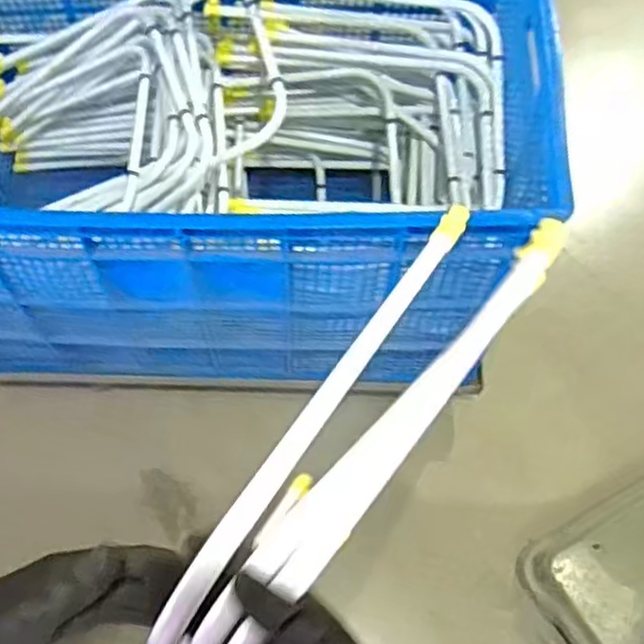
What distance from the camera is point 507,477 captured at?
1557 millimetres

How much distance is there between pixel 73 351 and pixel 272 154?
617 mm

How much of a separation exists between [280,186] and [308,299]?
59.7 centimetres

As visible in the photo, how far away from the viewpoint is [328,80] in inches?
60.75

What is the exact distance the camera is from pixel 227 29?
1.495 meters

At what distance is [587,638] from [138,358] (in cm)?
100.7

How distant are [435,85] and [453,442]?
0.711m

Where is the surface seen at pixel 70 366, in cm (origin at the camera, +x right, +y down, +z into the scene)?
(-50.8, 9.3, 143.0)

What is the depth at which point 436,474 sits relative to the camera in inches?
61.15

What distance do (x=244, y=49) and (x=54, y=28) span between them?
1.339 feet

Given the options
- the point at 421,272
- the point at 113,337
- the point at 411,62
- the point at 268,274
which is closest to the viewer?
the point at 421,272

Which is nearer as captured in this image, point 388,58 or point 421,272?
point 421,272

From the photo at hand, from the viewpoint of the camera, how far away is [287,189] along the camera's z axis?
1.719 meters

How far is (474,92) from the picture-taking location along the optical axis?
1.437 m

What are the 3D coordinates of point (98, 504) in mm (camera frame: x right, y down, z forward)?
(-666, 546, 2074)

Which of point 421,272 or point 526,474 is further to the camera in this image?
point 526,474

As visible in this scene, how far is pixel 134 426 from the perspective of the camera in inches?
78.46

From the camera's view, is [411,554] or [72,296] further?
[411,554]

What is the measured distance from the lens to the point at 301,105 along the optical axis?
158.1 cm

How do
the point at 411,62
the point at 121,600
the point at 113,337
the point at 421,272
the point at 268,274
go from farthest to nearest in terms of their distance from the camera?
1. the point at 411,62
2. the point at 113,337
3. the point at 268,274
4. the point at 421,272
5. the point at 121,600

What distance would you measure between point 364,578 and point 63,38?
1266mm

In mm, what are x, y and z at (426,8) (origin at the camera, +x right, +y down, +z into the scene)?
(197, -599, 1518)

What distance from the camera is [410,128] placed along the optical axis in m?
1.432
